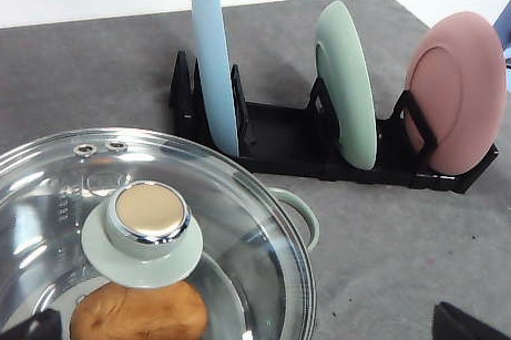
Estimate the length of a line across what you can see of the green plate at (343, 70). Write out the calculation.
Physical size ≈ 18.6 cm
Opposite edges: (326, 8), (366, 169)
Size in pixels = sqrt((366 - 326)^2 + (169 - 8)^2) = 166 px
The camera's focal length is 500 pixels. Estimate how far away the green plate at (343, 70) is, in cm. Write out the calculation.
Depth = focal length * physical size / size in pixels = 500 * 18.6 / 166 = 56.0 cm
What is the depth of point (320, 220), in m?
0.594
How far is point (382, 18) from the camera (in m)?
1.013
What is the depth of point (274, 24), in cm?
87.4
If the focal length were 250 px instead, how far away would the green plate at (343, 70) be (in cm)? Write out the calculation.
Depth = focal length * physical size / size in pixels = 250 * 18.6 / 166 = 28.0 cm
